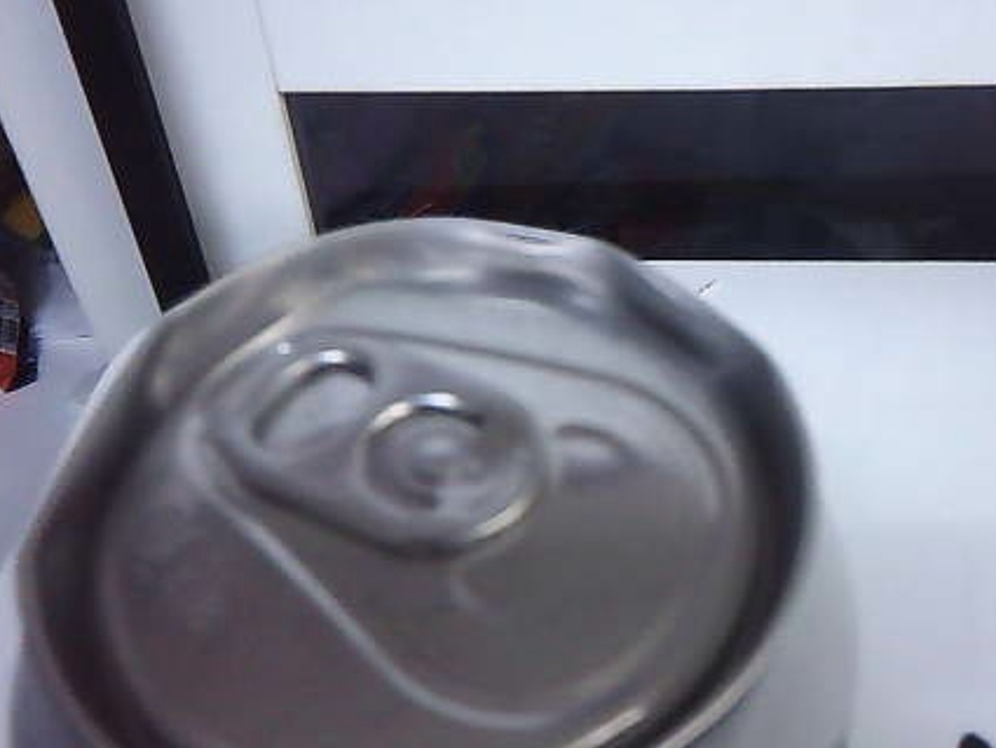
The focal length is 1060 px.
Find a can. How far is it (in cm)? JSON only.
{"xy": [434, 549], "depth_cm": 20.9}
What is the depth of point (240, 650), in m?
0.19
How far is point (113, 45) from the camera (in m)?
0.24
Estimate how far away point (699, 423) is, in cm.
23.7
